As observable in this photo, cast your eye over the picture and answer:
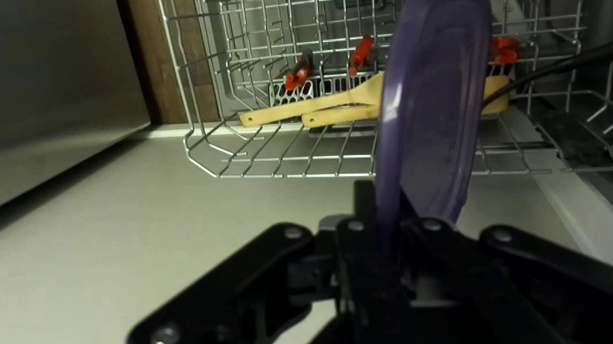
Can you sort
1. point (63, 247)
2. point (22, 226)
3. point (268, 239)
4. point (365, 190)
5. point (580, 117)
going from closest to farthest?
point (268, 239), point (365, 190), point (580, 117), point (63, 247), point (22, 226)

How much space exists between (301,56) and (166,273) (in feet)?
1.214

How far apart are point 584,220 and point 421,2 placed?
51.4 centimetres

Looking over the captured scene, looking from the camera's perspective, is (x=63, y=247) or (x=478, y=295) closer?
(x=478, y=295)

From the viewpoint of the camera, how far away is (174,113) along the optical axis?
1298 mm

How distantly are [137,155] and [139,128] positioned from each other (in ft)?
0.432

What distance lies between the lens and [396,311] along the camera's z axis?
0.085 meters

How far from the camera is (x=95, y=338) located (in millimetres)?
504

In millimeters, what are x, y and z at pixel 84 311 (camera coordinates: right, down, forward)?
(-289, 181, 552)

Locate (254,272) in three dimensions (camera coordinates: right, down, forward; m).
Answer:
(-0.013, 0.025, 0.104)

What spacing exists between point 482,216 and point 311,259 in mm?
559

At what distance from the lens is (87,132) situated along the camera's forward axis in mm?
1013

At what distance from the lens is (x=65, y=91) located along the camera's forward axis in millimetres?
947

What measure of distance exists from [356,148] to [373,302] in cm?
63.7

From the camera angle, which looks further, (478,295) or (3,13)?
(3,13)

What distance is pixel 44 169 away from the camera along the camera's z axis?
0.894 meters

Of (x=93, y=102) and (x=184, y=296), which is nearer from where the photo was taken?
(x=184, y=296)

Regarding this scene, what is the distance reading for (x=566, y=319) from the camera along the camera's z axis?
4.28 inches

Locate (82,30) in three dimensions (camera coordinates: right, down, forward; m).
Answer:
(-0.528, -0.334, 1.002)

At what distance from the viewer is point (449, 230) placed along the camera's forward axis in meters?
0.128

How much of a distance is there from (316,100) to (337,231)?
54.0 centimetres

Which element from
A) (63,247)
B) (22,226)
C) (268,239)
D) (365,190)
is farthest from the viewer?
(22,226)

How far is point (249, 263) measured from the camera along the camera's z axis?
10.8 cm
